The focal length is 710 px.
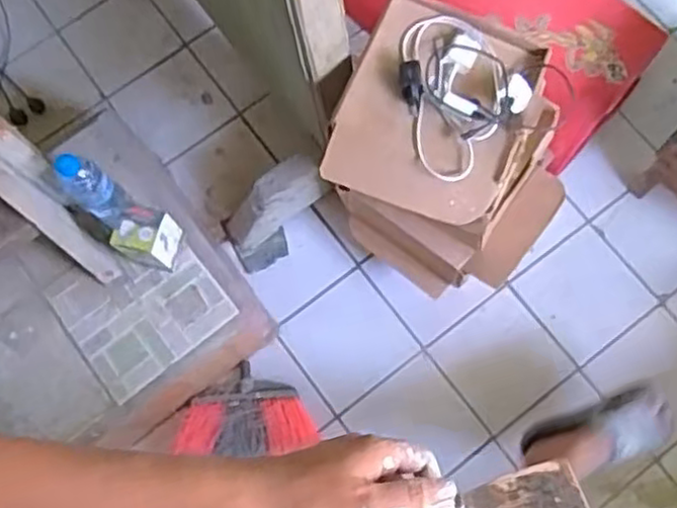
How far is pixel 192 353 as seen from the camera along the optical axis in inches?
48.10

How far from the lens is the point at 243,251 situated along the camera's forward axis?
1.499 m

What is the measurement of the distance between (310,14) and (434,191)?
0.959 feet

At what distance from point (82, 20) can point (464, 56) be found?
1.060 m

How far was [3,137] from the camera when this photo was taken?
41.31 inches

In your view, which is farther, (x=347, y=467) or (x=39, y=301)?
(x=39, y=301)

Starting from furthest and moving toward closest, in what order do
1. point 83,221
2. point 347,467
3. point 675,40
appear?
point 675,40
point 83,221
point 347,467

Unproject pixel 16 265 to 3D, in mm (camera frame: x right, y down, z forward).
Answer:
(-552, 20, 1254)

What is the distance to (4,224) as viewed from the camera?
1135 mm

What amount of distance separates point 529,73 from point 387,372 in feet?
2.109

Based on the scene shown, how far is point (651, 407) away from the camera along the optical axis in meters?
1.135

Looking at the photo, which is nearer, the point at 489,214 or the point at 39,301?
the point at 489,214

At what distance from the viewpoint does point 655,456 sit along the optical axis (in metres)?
1.324

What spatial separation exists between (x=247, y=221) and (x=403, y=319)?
0.370 metres

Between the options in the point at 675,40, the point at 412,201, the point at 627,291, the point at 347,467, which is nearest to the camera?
the point at 347,467

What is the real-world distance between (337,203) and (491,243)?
0.382 meters

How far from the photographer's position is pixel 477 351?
1.411 meters

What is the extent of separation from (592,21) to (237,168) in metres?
0.814

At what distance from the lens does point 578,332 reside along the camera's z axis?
1.419 m

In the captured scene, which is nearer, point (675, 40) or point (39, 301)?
point (39, 301)

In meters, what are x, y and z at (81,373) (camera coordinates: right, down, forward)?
(-0.437, 0.205, 1.238)

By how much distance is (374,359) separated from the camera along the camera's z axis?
1.435 metres

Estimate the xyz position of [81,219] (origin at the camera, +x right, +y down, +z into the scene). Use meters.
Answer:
(-0.437, -0.059, 1.238)
